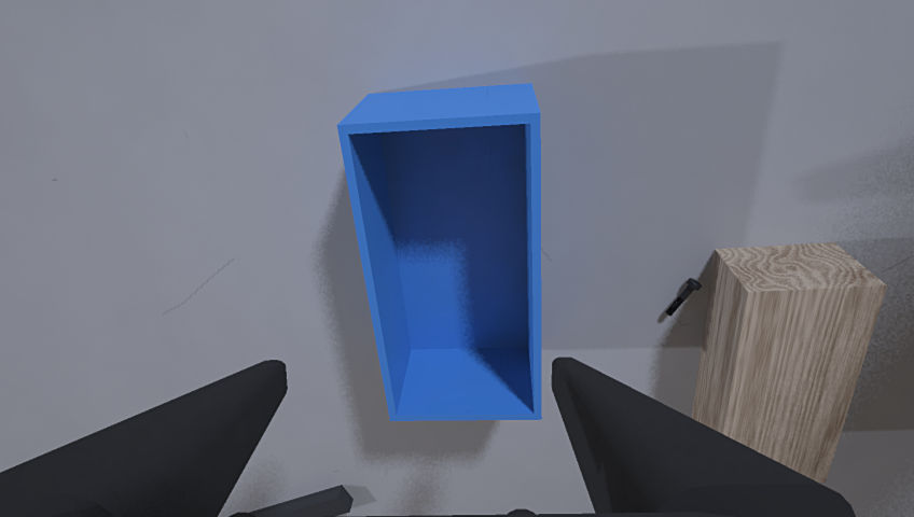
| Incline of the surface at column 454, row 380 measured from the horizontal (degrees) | 90 |
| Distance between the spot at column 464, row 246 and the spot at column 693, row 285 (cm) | 9.3 |
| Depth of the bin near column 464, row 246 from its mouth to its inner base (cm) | 4.1 |
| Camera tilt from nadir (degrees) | 28 |
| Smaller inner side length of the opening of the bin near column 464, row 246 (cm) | 5.2 |
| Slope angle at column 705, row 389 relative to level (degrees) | 90 |
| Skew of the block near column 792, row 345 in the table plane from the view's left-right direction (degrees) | 84 |
